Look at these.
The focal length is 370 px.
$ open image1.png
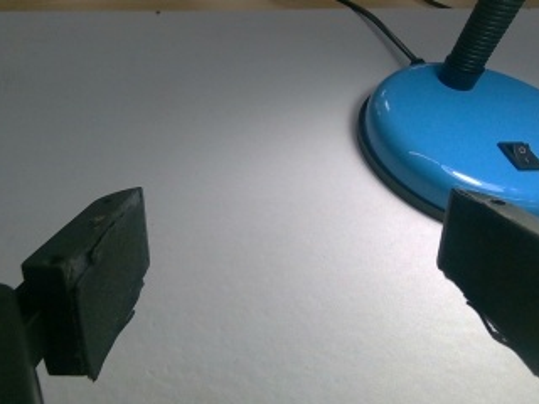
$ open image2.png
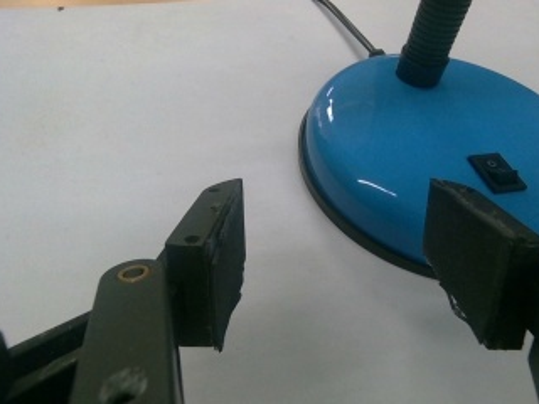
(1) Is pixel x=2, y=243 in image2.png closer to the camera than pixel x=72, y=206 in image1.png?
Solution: yes
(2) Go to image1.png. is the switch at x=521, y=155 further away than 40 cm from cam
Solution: no
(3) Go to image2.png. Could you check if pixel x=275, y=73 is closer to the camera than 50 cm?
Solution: yes
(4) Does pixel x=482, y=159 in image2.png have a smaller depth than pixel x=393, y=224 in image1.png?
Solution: yes
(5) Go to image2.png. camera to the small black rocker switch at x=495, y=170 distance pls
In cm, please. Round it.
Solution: 14 cm
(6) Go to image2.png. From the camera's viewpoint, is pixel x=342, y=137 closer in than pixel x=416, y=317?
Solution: no
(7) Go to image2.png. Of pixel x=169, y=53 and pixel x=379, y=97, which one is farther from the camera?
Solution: pixel x=169, y=53
